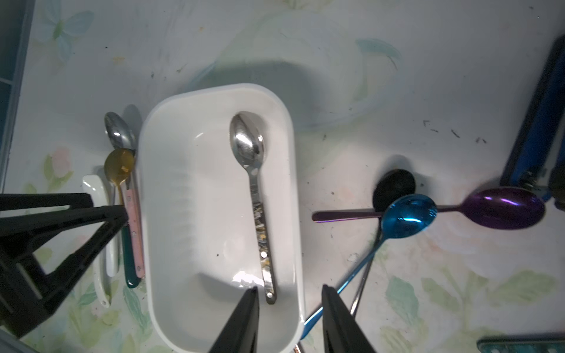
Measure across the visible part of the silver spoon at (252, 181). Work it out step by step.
Physical size ≈ 21.4 cm
Opposite edges: (243, 113), (270, 304)
Size in the image = sqrt((270 - 243)^2 + (304 - 113)^2) = 193 px
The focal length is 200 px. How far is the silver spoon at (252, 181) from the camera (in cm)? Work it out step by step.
Depth = focal length * physical size / size in the image = 200 * 21.4 / 193 = 22.2 cm
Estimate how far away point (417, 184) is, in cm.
21.8
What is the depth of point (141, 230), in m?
0.272
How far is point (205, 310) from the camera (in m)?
0.240
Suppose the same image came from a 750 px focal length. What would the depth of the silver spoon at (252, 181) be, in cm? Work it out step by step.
Depth = focal length * physical size / size in the image = 750 * 21.4 / 193 = 83.2 cm
